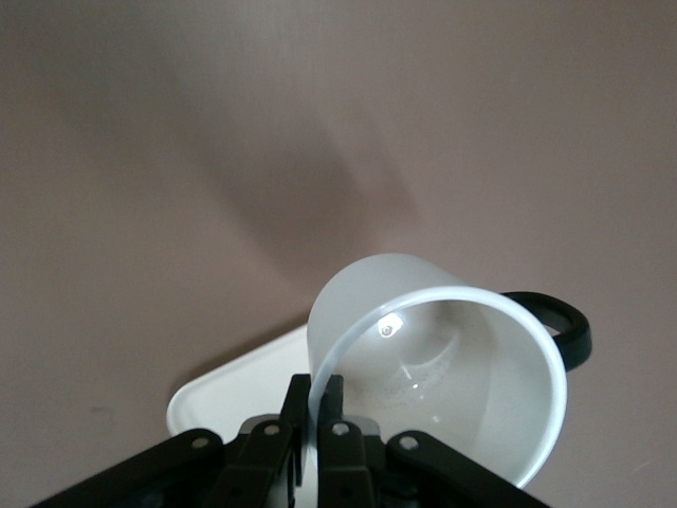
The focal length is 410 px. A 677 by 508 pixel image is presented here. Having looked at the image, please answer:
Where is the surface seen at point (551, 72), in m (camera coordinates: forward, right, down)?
(0.321, 0.166, -0.147)

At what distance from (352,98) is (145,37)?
0.162 metres

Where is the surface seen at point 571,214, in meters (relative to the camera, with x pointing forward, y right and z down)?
(0.341, 0.193, -0.037)

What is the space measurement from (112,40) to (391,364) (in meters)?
0.308

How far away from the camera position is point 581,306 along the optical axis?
0.356m

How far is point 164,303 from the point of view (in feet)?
1.114

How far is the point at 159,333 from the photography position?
0.344 m

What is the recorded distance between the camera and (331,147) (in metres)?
0.324

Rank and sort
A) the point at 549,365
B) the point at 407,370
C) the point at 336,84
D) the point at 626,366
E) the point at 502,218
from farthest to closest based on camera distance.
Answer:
1. the point at 626,366
2. the point at 502,218
3. the point at 336,84
4. the point at 407,370
5. the point at 549,365

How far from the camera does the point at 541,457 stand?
15.0 cm

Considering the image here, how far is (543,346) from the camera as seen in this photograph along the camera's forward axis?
5.63 inches

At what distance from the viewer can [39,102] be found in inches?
12.16

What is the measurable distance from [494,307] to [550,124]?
257mm

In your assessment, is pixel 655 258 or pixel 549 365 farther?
pixel 655 258

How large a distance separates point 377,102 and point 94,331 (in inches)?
11.77

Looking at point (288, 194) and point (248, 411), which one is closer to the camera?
point (288, 194)

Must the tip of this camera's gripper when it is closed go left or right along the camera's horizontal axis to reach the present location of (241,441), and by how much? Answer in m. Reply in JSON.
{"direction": "left", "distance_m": 0.019}

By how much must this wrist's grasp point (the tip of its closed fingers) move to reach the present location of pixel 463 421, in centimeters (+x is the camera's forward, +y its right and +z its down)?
(2.0, 6.5, 1.1)

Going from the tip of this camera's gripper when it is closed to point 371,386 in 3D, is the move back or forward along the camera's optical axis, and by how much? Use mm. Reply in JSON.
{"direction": "forward", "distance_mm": 55}

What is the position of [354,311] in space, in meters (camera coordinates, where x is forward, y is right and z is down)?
(0.141, 0.004, 0.018)

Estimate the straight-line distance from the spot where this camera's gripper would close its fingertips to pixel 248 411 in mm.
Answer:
213

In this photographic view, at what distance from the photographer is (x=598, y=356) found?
0.365 metres

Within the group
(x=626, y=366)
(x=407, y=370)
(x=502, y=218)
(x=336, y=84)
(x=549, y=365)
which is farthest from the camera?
(x=626, y=366)

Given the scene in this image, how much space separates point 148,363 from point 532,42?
1.335 ft

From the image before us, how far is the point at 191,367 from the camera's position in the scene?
0.350 m

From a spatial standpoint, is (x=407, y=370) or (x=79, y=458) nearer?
(x=407, y=370)

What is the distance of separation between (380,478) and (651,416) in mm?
397
